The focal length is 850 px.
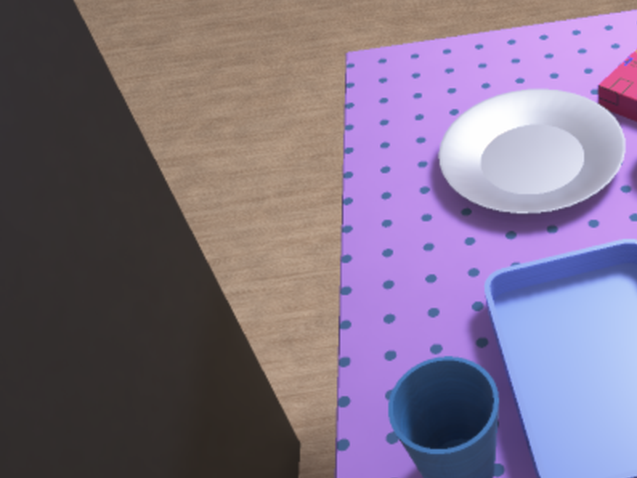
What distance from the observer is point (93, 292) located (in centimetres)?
91.9

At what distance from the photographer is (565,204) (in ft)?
2.338

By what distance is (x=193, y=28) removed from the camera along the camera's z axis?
277.3cm

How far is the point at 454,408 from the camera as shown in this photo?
58.3 centimetres

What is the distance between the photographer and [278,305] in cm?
188.5

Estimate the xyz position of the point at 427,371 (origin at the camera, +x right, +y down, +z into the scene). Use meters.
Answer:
(0.072, 0.088, 0.559)

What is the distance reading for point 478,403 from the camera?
1.853 feet

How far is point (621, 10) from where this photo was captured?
2338mm

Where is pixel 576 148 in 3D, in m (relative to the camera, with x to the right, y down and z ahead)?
(0.245, -0.086, 0.778)

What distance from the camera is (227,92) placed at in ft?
8.160

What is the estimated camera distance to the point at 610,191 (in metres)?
0.735
